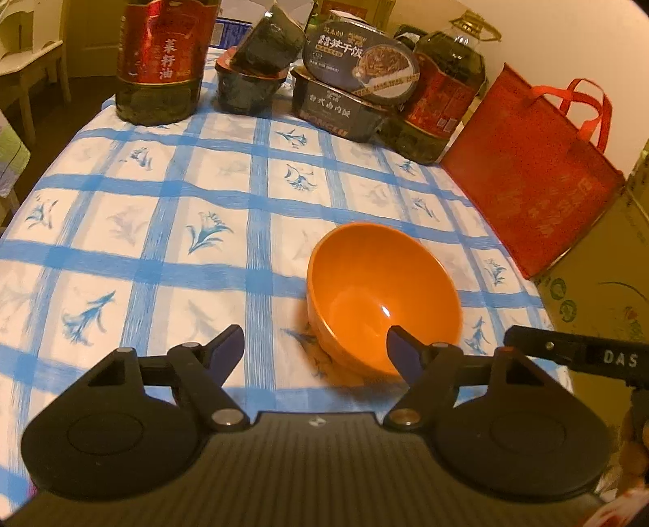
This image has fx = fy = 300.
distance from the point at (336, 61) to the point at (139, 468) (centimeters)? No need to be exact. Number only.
58
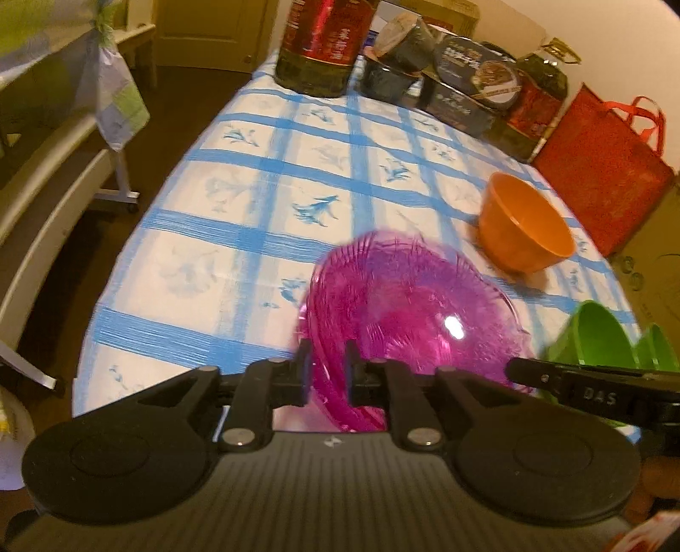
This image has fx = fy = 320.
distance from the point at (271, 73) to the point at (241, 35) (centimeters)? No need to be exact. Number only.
139
